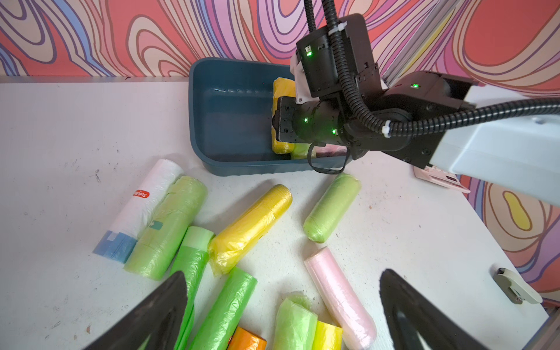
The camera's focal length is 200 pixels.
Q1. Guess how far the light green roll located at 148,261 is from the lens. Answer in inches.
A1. 9.6 inches

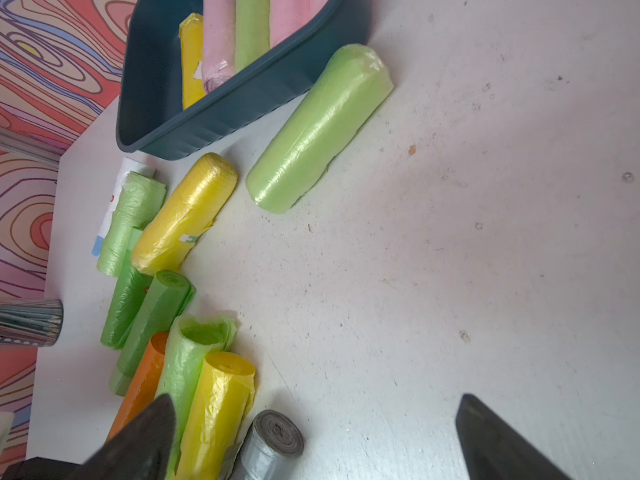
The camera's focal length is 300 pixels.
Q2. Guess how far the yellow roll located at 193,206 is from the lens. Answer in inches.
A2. 13.1 inches

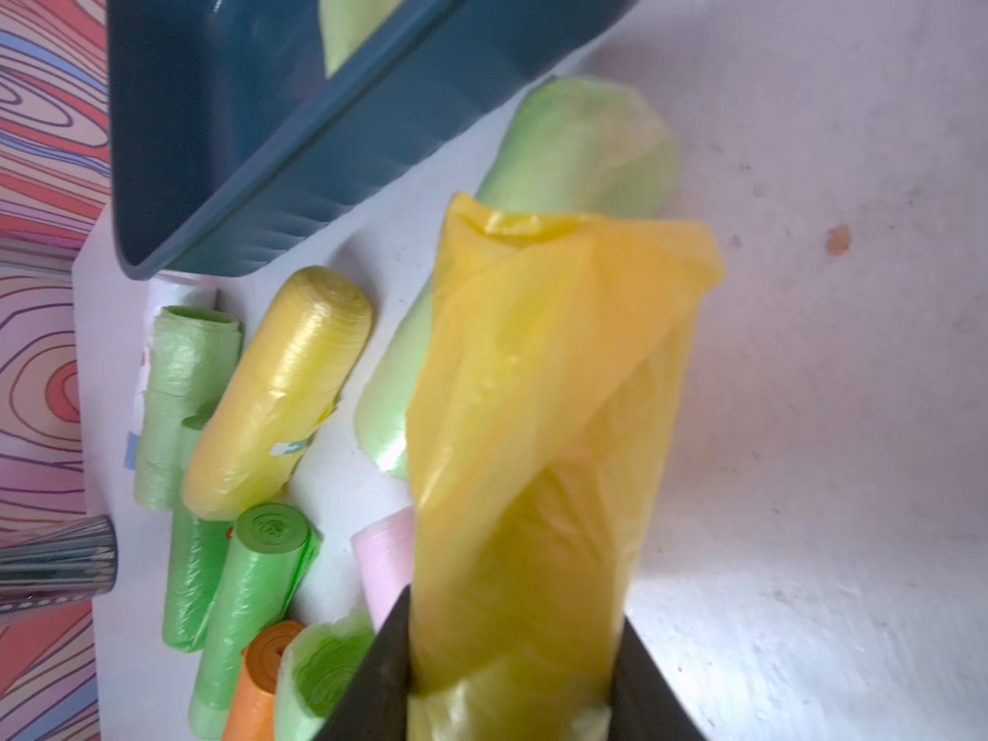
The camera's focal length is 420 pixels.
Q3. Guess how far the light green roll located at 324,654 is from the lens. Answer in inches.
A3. 7.9 inches

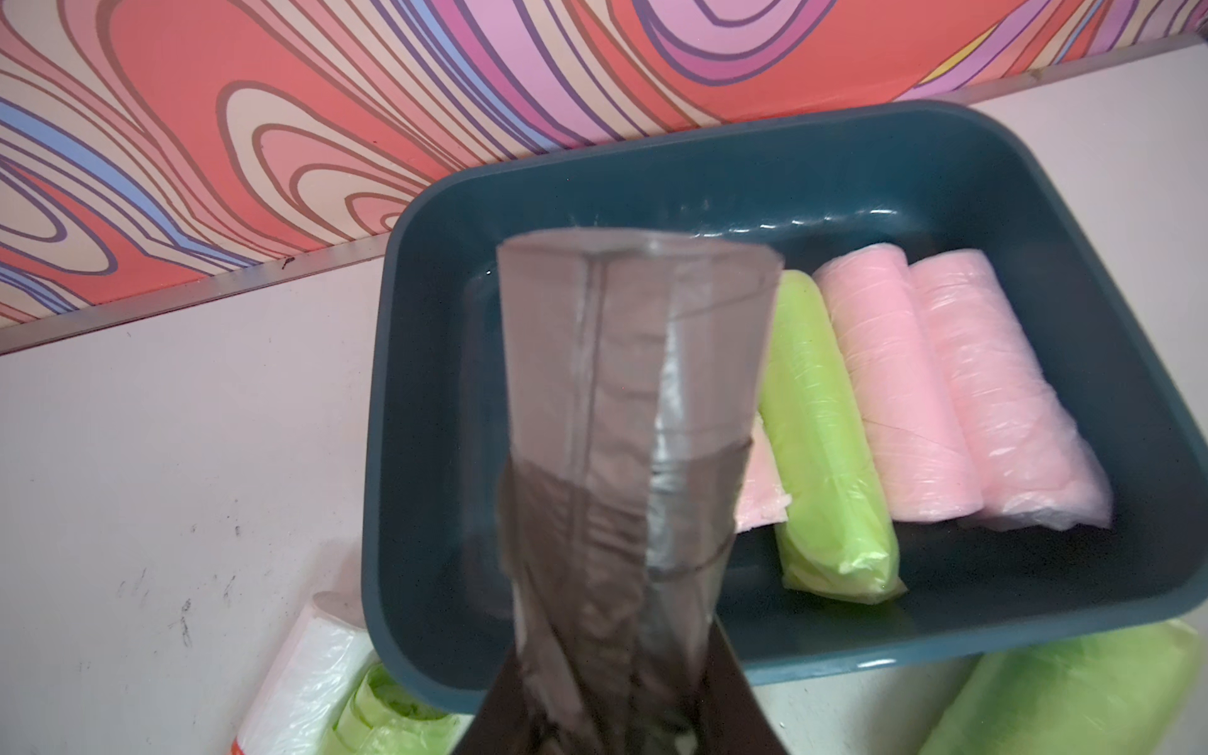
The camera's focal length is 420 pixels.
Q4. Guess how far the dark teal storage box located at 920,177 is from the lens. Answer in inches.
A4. 10.6 inches

